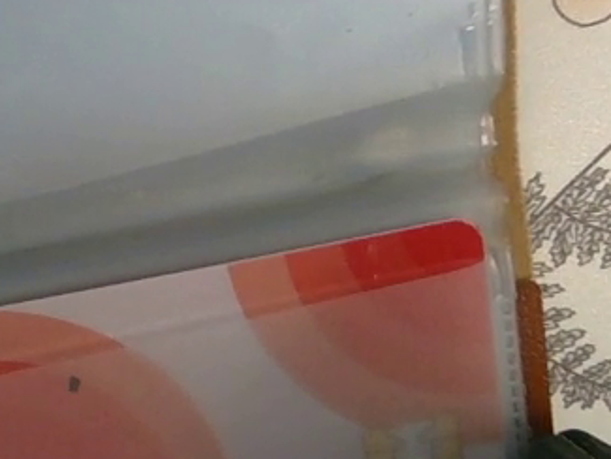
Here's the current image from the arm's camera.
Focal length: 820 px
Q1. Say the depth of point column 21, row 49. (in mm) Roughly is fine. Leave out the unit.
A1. 82

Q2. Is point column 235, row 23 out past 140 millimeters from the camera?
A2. No.

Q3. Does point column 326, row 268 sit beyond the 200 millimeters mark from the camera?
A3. No.

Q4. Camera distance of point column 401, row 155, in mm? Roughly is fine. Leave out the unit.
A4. 93

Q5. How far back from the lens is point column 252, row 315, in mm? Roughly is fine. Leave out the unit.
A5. 90

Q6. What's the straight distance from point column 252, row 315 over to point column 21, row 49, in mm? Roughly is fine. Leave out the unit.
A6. 38

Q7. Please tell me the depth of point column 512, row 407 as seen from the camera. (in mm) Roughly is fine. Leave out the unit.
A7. 100

